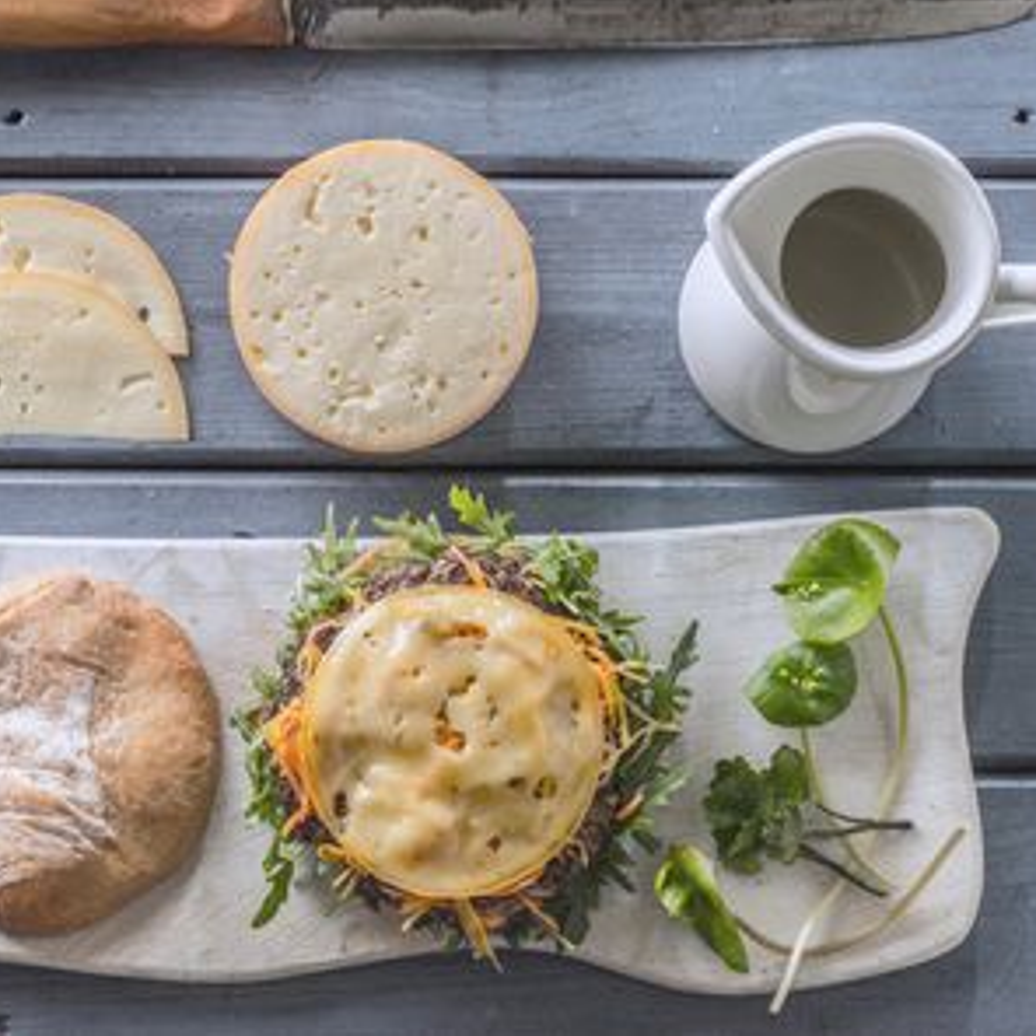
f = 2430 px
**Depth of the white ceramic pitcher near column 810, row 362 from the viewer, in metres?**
The depth is 0.67 m.

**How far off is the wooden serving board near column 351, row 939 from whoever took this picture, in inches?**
Depth: 29 in.

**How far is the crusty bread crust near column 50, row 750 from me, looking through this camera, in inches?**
I'd estimate 28 in.

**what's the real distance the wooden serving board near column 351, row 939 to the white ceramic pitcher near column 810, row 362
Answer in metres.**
About 0.22 m apart.

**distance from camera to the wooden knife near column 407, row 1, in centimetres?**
It's roughly 76 cm from the lens.

